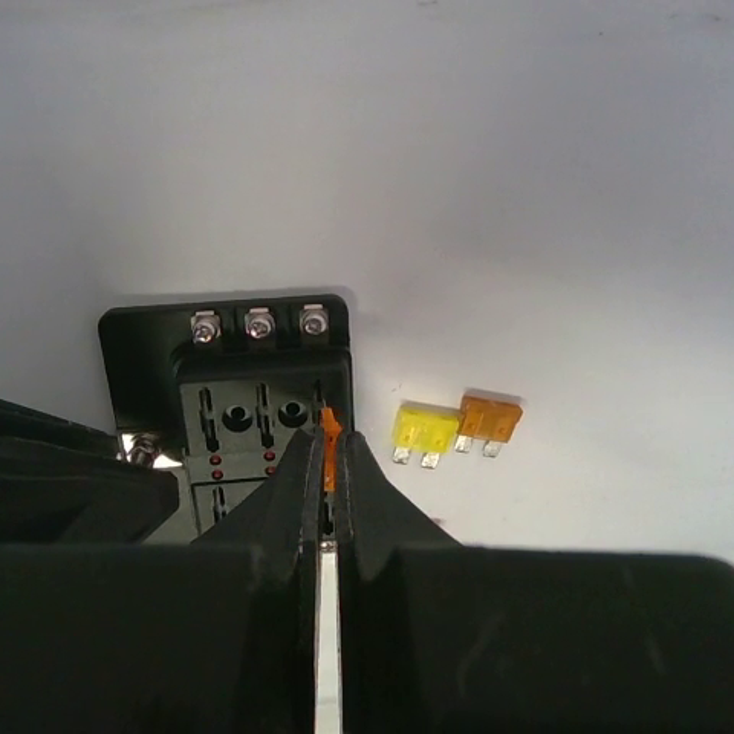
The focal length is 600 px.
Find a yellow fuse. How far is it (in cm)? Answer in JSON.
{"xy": [422, 427], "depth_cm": 18.5}
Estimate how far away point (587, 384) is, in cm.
18.8
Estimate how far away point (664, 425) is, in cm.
19.6
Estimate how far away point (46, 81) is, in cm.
14.7
